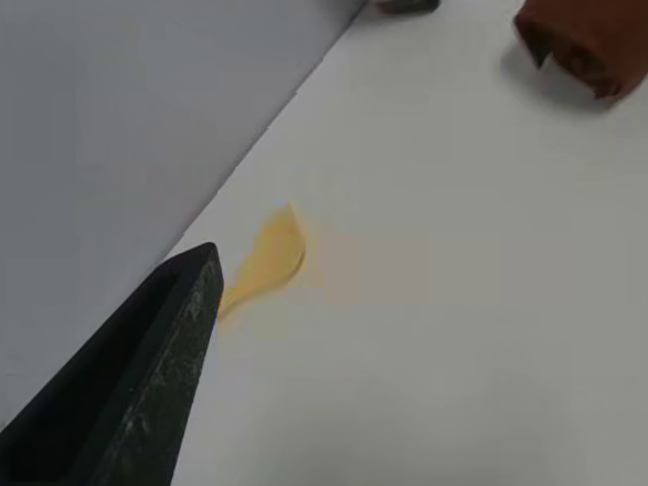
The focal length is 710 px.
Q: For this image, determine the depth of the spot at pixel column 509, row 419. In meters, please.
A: Approximately 0.343 meters.
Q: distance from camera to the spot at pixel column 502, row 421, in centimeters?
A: Approximately 34.4 centimeters.
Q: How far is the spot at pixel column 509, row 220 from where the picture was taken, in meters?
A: Approximately 0.370 meters.
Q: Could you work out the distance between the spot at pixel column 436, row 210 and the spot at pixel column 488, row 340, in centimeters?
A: Approximately 8.2 centimeters.
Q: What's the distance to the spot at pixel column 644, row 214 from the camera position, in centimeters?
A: Approximately 32.6 centimeters.
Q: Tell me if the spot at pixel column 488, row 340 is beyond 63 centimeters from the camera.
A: No.
